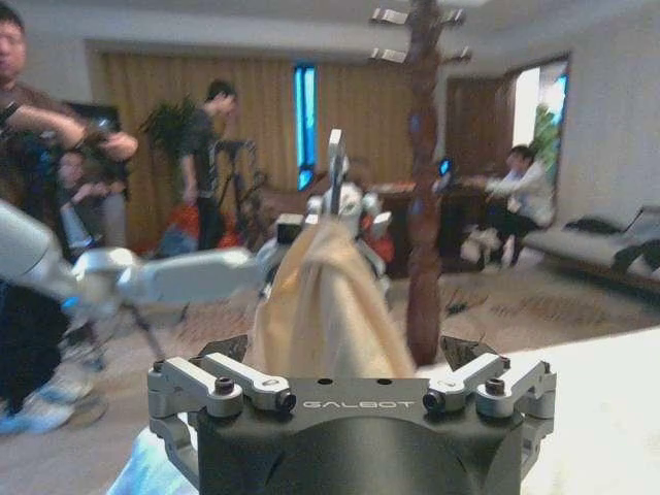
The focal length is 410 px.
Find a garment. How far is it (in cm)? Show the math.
Pixel: (530, 191)
Endpoints: (512, 171), (532, 219)
Size in pixels = √((532 - 512)² + (219 - 171)²) = 52 px
True size ≈ 48.8 cm
Depth = focal length · true size / size in pixels = 410 · 48.8 / 52 = 384.8 cm
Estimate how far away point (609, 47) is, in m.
3.668
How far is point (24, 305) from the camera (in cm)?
157.1
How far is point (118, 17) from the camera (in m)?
3.745
